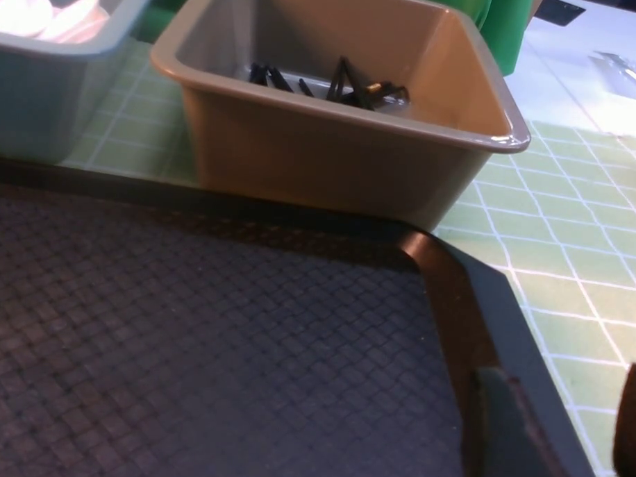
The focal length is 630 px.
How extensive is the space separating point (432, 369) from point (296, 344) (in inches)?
2.81

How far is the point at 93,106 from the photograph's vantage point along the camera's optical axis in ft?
1.490

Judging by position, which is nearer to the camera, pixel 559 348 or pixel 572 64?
pixel 559 348

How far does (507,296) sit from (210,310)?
6.46 inches

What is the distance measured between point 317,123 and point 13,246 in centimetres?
17.8

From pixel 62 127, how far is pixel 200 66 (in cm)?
9.9

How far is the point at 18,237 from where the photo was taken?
35.1 centimetres

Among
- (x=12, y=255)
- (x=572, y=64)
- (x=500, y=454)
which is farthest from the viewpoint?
(x=572, y=64)

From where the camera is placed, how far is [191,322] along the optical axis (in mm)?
321

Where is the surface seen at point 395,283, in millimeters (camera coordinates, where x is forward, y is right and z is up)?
(377, 47, -27)

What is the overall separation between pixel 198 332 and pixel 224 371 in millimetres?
29

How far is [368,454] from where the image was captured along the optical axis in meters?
0.273

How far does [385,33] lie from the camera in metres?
0.594

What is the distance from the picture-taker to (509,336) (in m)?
0.321

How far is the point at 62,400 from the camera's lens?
27.0 cm

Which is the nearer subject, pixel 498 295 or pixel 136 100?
pixel 498 295

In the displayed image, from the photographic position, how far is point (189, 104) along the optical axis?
36.9 centimetres

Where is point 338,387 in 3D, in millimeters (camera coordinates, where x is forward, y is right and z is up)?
(302, 10, -72)

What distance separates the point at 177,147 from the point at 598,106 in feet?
1.682

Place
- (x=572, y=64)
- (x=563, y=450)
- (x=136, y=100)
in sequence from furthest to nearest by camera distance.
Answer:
(x=572, y=64) > (x=136, y=100) > (x=563, y=450)

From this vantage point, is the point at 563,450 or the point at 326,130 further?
the point at 326,130

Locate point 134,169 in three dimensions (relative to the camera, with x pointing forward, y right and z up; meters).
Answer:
(0.430, -0.123, 0.047)

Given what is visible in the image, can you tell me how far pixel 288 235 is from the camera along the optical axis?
1.309 feet
